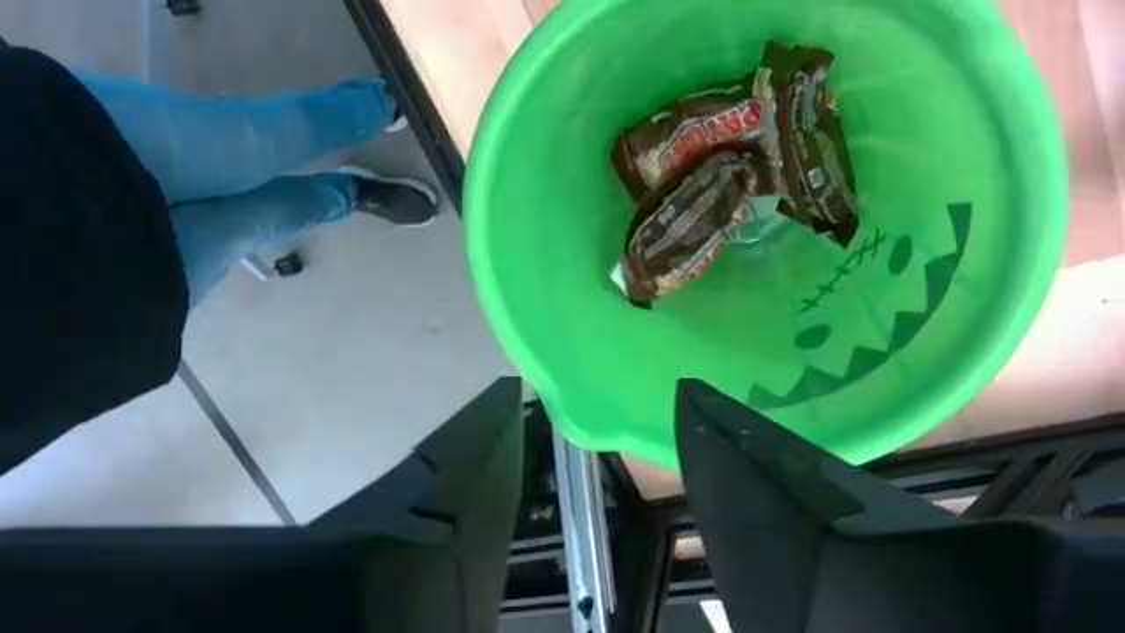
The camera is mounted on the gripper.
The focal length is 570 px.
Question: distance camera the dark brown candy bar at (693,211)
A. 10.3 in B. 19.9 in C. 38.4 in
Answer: A

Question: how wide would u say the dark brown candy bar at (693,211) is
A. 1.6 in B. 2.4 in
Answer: A

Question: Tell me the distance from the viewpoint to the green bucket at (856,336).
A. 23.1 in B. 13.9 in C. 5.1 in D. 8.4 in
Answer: D

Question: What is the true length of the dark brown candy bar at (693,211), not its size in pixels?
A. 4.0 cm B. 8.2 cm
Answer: B

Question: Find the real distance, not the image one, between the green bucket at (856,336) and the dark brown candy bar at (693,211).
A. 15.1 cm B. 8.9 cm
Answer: B

